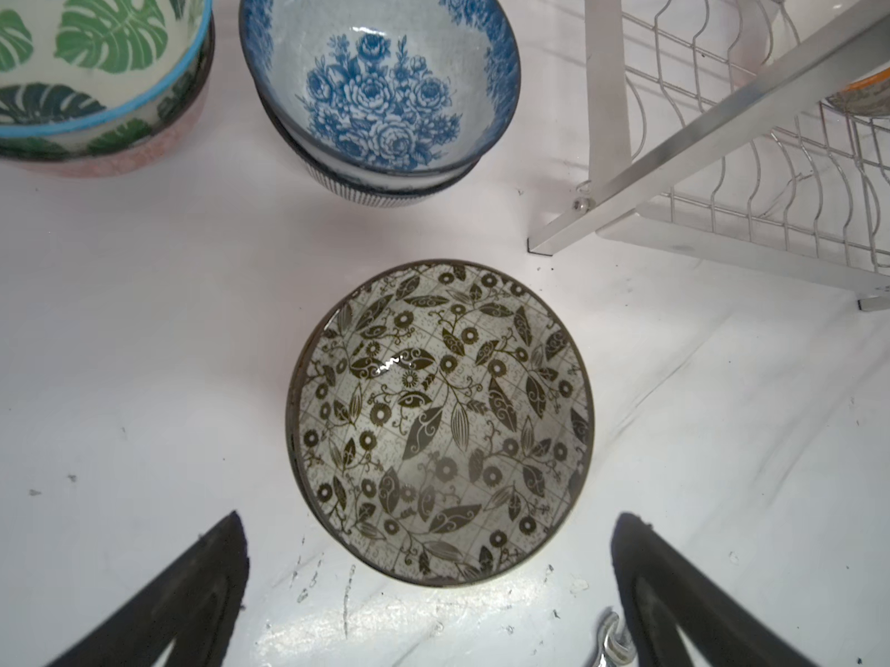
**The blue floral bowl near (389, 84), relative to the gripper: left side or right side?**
From what I can see, left.

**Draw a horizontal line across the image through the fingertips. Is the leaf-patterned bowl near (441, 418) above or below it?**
The leaf-patterned bowl near (441, 418) appears above the fingertips in the image.

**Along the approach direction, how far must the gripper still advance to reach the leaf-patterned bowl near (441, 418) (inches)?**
3.4 in ahead.

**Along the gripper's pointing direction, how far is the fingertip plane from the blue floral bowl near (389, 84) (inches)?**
6.8 in.

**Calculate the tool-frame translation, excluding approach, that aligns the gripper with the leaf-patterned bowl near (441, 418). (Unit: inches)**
Move the gripper 0.2 in right and 1.4 in down.

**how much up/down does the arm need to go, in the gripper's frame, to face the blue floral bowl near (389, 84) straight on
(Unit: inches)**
Jog 4.1 in up.

